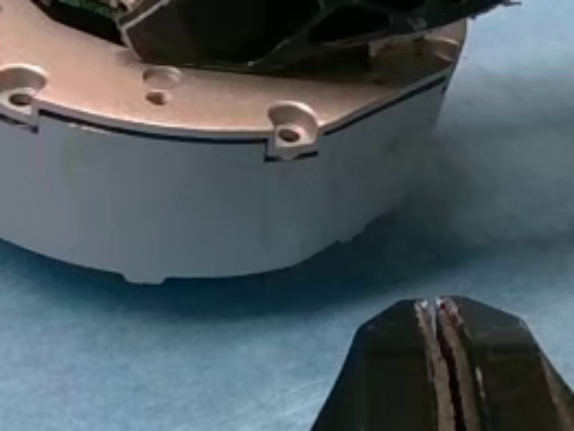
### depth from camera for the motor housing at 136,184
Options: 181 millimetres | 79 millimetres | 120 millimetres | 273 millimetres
120 millimetres

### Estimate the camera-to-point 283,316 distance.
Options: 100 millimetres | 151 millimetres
151 millimetres

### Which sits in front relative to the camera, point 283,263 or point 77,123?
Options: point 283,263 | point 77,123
point 77,123

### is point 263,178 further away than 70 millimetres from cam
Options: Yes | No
Yes

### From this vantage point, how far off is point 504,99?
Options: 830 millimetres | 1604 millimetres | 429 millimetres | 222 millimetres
222 millimetres

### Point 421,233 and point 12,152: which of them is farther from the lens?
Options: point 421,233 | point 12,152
point 421,233

